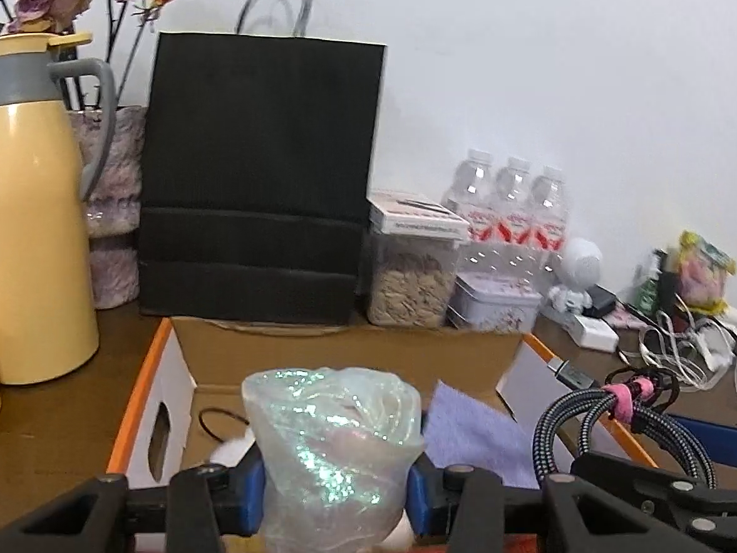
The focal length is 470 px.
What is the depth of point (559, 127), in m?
0.589
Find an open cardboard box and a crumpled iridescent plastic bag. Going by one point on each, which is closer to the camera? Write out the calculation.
Open cardboard box: at (348, 353), depth ≈ 40.1 cm
Crumpled iridescent plastic bag: at (335, 450), depth ≈ 11.8 cm
Depths: 11.8 < 40.1
Closer to the camera: crumpled iridescent plastic bag
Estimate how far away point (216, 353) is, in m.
0.382
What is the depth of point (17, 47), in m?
0.258
